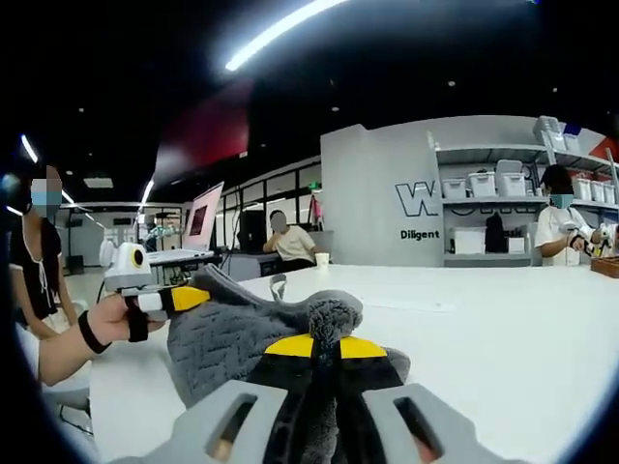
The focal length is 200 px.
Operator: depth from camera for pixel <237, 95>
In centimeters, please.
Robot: 54.6 cm
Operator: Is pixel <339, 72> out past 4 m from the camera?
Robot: No
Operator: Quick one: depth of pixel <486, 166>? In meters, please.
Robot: 1.765 m
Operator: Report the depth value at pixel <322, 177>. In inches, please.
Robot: 116.9 in
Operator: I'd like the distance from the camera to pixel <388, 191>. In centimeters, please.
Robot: 262.0 cm
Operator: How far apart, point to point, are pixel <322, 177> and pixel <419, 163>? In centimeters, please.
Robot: 142.3 cm
